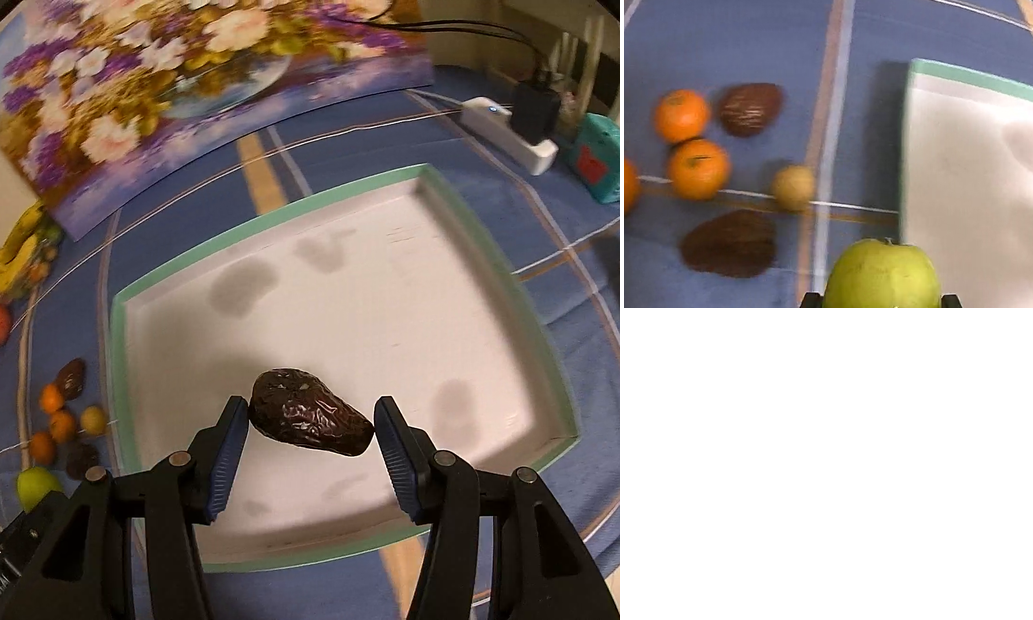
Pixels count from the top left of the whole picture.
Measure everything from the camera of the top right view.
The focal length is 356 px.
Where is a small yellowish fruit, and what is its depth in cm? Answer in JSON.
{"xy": [793, 186], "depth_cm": 20.2}
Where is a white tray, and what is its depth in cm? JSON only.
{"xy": [1016, 177], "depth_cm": 25.9}
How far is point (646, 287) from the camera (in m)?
0.180
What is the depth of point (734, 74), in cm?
23.6
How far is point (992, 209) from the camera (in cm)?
24.5
